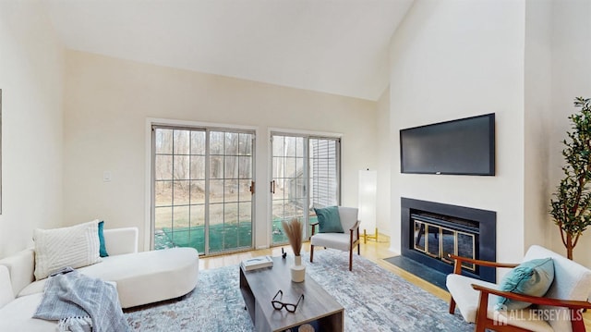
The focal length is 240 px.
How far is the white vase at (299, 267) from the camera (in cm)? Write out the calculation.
Edges: (298, 255), (298, 282)
Real size ≈ 23.4 cm
Apparent size = 282 − 255 = 27 px
Distance from the camera = focal length × real size ÷ apparent size = 240 × 23.4 ÷ 27 = 208.0 cm
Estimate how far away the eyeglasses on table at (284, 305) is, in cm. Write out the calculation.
Edges: (271, 298), (300, 304)
Real size ≈ 20.6 cm
Apparent size = √((300 − 271)² + (304 − 298)²) = 30 px
Distance from the camera = focal length × real size ÷ apparent size = 240 × 20.6 ÷ 30 = 164.8 cm
